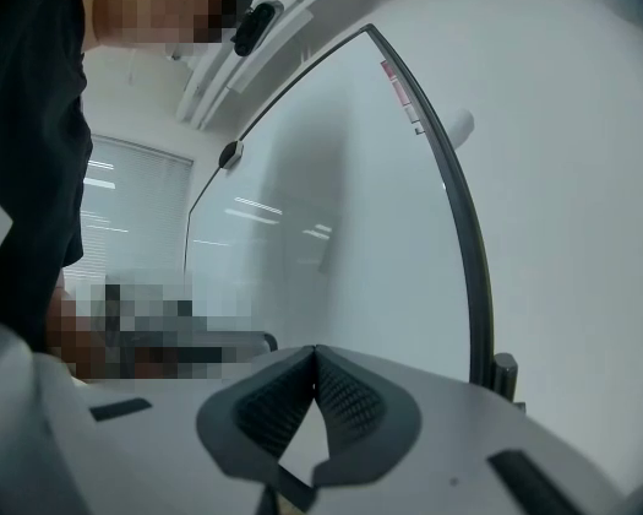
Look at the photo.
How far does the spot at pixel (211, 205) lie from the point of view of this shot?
Around 25.6 inches.
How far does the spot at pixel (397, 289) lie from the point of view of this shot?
Around 7.2 inches.
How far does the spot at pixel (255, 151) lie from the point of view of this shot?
Around 17.1 inches.
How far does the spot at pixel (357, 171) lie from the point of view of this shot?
Around 9.0 inches.
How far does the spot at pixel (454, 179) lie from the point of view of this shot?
Around 5.9 inches.
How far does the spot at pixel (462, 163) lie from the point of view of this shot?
Around 5.9 inches.
